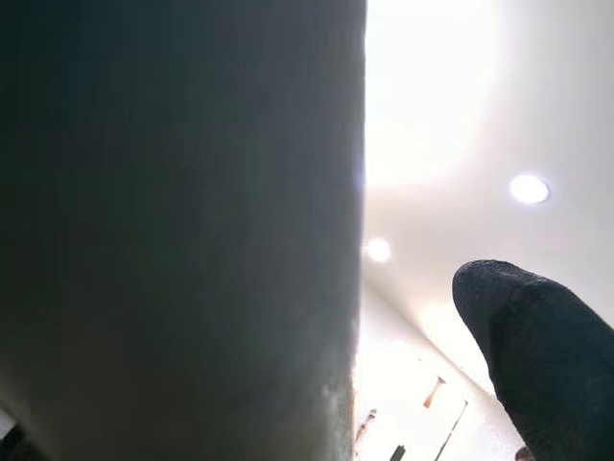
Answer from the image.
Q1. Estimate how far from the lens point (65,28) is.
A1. about 7.2 cm

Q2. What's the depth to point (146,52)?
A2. about 6.4 cm

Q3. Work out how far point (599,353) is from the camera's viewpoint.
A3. about 6.4 cm

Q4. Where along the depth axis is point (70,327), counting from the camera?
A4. about 6.2 cm

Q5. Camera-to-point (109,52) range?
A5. about 6.2 cm

